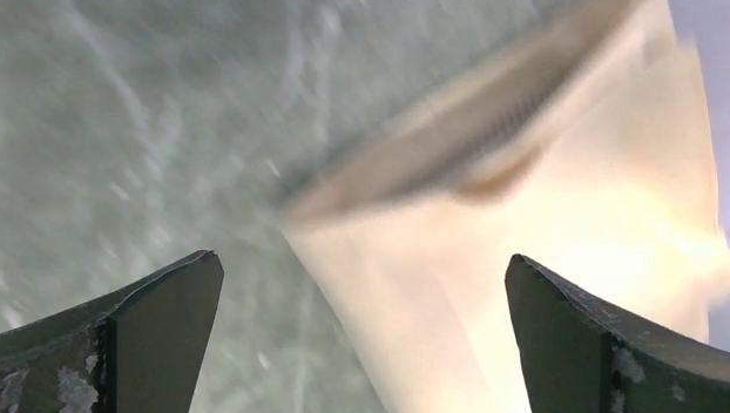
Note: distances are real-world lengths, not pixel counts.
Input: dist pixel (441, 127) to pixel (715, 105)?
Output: 35.7 centimetres
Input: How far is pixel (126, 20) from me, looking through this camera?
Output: 28.5 centimetres
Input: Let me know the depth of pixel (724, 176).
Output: 55.8 centimetres
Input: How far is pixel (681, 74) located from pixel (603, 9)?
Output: 10.9 centimetres
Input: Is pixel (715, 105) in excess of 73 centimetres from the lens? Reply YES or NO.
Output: NO
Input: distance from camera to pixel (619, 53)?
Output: 38.8 centimetres
